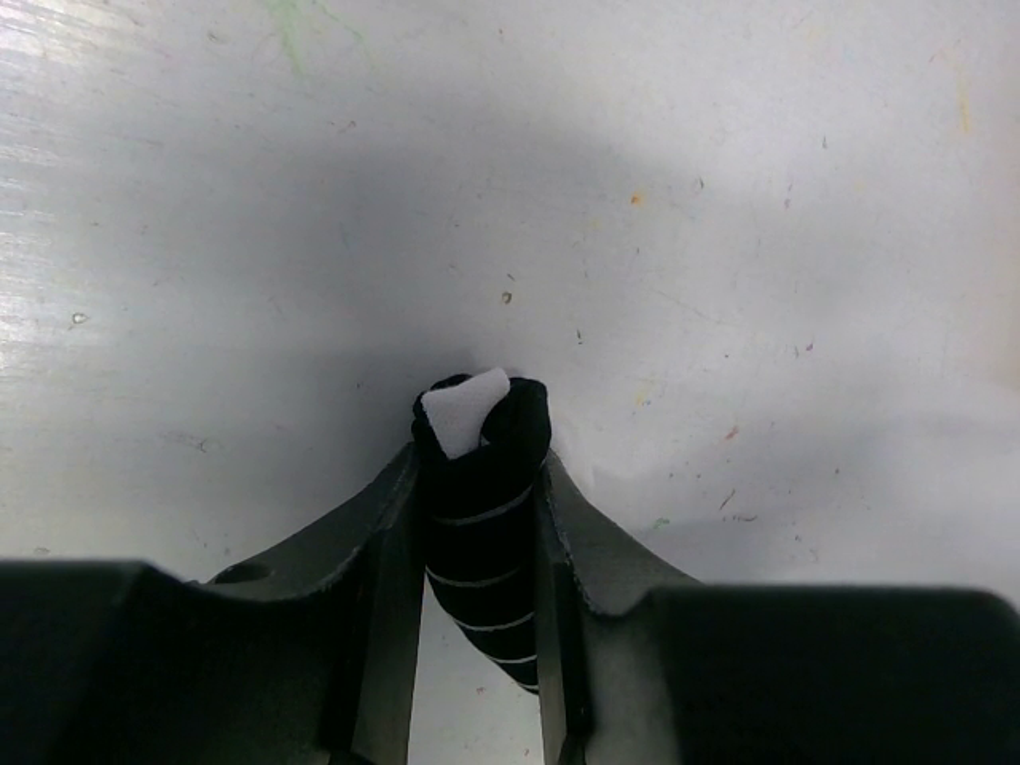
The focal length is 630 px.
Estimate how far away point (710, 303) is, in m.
0.186
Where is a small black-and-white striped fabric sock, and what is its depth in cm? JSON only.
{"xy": [483, 431], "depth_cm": 13.6}
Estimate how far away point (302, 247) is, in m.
0.127
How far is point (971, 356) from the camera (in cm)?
27.1
